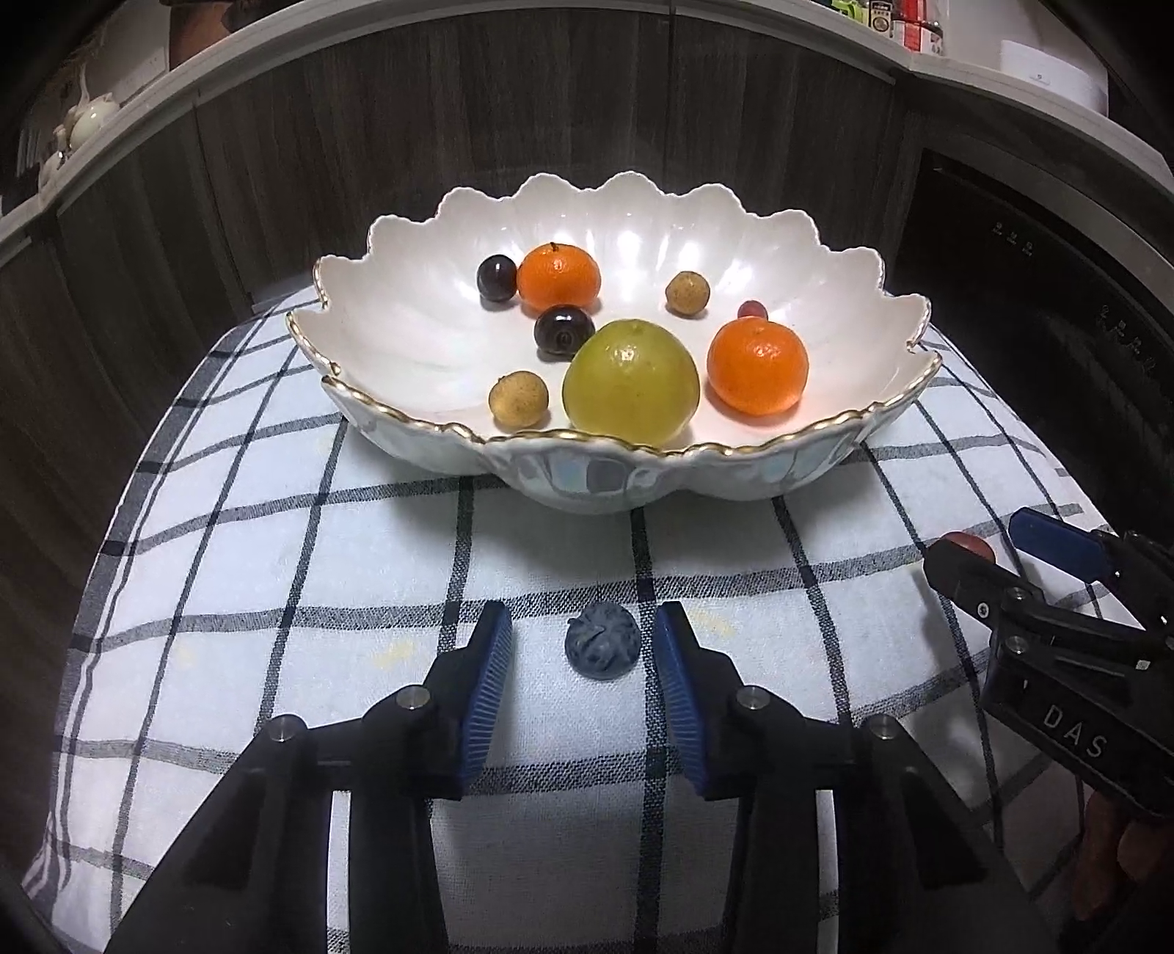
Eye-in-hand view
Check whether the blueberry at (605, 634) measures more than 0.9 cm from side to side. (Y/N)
Y
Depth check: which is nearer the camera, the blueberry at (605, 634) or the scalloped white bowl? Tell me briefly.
It's the blueberry.
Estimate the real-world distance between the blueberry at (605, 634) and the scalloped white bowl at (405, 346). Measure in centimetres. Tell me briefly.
I get 16.6 cm.
